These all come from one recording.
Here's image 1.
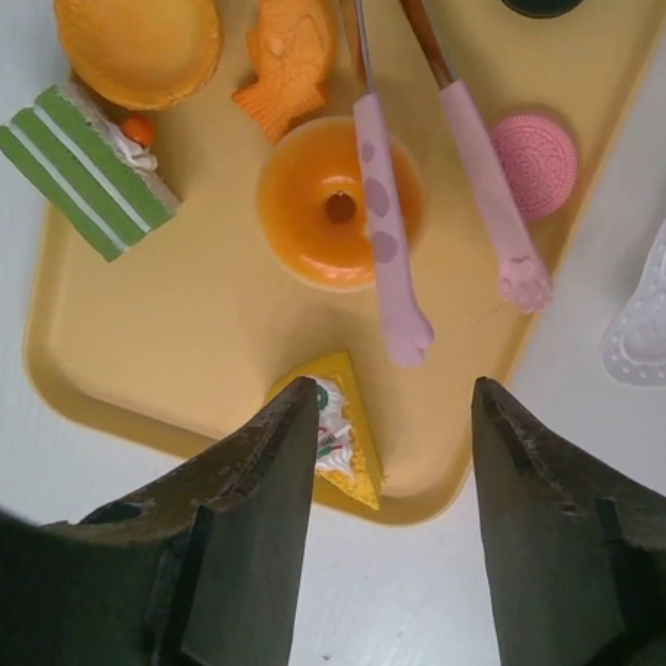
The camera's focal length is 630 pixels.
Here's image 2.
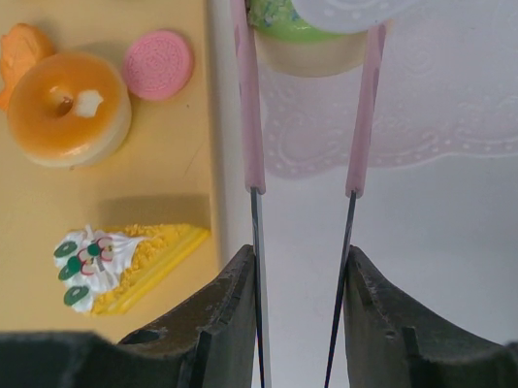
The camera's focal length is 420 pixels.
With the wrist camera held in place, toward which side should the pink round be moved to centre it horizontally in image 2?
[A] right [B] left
A
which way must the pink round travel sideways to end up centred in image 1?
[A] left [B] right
A
